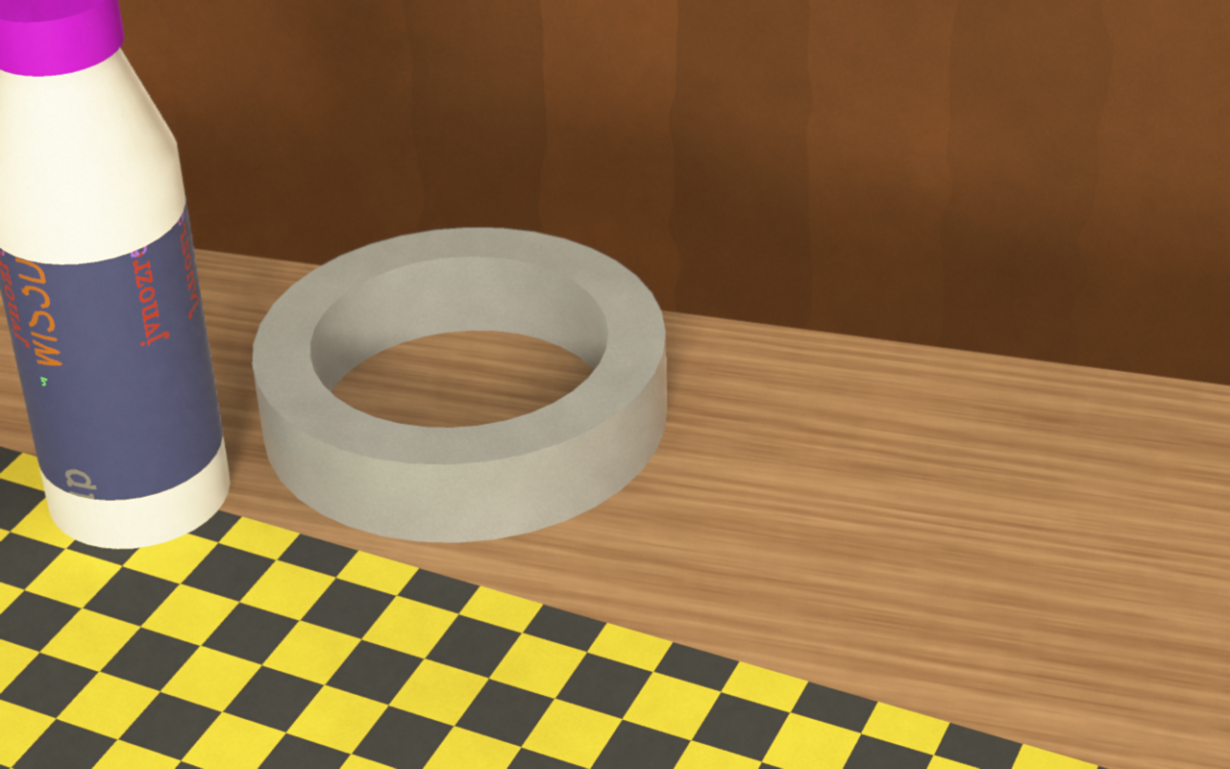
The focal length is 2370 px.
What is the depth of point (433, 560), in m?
0.57
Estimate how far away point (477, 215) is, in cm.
94.6
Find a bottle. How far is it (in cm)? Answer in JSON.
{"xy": [102, 284], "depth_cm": 53.2}
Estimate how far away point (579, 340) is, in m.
0.63
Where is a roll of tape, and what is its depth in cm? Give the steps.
Pixel: (471, 462)
Opposite edges: (257, 400), (666, 369)
Size in pixels = sqrt((666 - 257)**2 + (400 - 369)**2) = 410 px
True size ~ 10.2 cm
Depth = focal length * true size / size in pixels = 2370 * 10.2 / 410 = 59.0 cm
